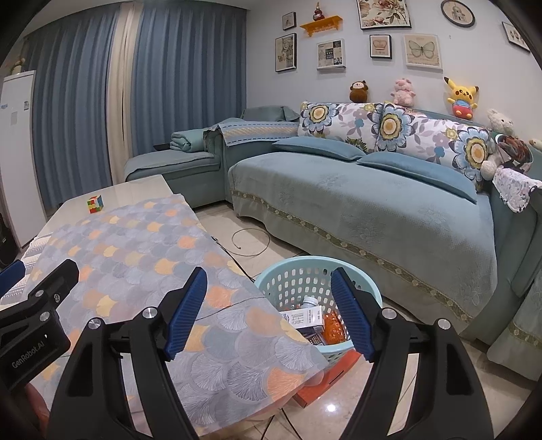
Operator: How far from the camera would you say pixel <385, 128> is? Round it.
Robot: about 104 centimeters
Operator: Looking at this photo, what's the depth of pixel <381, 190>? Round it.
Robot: about 71 centimeters
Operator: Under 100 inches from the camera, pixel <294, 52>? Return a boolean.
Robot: true
